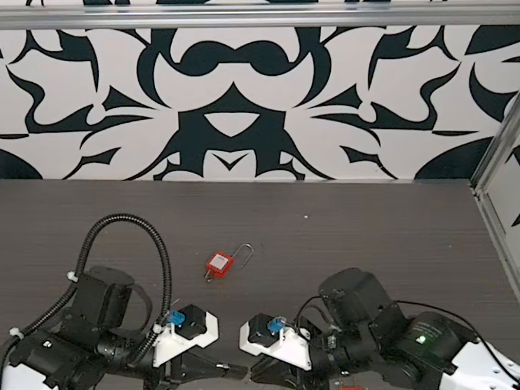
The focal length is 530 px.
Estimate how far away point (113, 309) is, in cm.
63.2
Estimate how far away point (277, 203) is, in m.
1.236
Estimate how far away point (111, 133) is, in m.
1.178
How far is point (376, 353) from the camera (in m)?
0.580
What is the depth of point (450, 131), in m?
1.211
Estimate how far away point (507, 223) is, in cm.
120.0
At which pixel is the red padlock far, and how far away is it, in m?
(220, 262), 1.081 m
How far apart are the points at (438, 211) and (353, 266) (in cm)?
68.4
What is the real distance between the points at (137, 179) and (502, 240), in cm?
85.3
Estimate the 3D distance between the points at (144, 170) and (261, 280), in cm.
40.7
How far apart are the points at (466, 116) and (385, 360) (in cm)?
80.4
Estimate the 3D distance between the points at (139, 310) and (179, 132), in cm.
62.6
